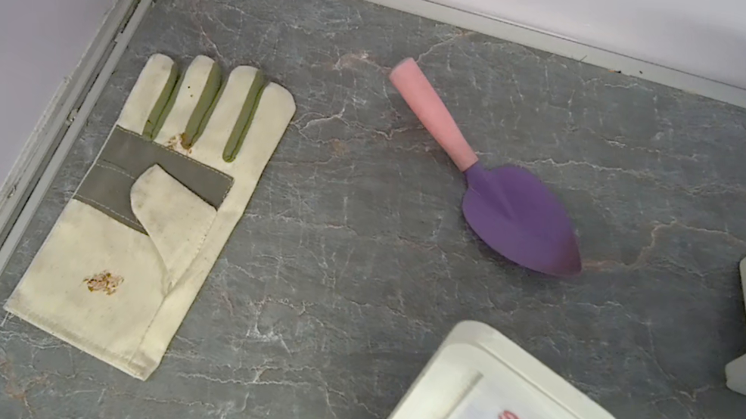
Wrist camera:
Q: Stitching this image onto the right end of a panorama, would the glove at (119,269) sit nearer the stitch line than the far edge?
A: Yes.
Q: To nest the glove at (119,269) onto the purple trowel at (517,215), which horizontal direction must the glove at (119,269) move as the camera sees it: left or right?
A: Right.
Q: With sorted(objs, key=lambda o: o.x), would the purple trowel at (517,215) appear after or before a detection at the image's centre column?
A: After.
